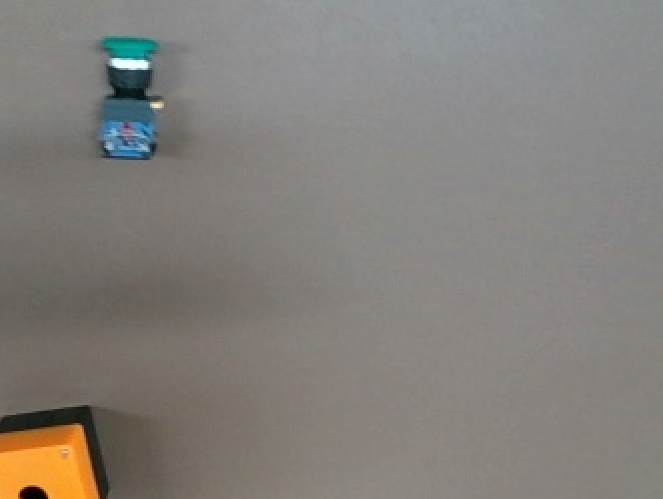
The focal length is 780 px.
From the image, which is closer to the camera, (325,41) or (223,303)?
(325,41)

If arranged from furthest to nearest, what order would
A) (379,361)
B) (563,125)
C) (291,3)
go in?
1. (379,361)
2. (563,125)
3. (291,3)

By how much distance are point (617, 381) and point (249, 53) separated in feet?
1.237

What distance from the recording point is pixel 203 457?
1.992 feet

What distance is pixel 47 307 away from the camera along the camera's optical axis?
565mm

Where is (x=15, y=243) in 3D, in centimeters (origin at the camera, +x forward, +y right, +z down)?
(55.1, -23.1, -0.4)

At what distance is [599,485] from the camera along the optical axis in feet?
2.102

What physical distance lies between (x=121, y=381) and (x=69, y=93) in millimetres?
219

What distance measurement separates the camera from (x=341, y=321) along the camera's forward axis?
586mm

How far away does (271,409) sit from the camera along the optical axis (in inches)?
23.65

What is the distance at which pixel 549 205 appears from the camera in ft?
1.889

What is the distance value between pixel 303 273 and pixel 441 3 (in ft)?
0.694

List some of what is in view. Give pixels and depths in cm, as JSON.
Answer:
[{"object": "orange box", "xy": [41, 483], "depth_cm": 53.3}]

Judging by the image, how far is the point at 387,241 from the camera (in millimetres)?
573

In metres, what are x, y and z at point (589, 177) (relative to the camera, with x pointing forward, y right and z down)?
(0.572, 0.185, -0.052)

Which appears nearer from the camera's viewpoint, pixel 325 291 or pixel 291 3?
pixel 291 3

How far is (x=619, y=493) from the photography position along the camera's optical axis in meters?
0.644

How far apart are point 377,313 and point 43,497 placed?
28.1 centimetres
